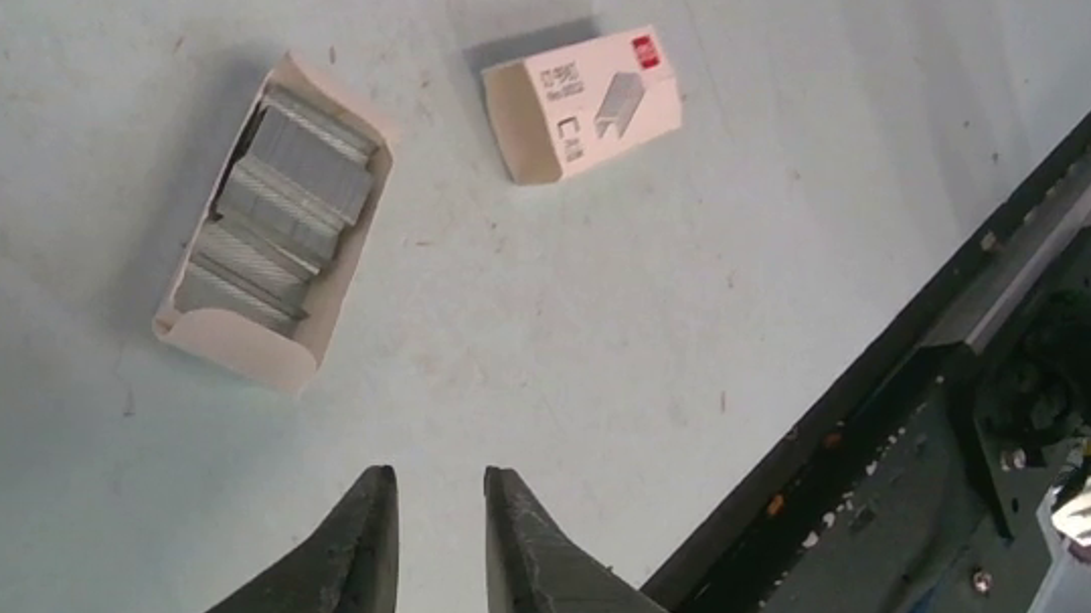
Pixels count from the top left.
Would you mind estimating how wide the small box at [583, 102] is, in centimeters? Digits only.
2.9
How far from the camera would you say the small box at [583, 102] is, in centimeters? Digits only.
21.6
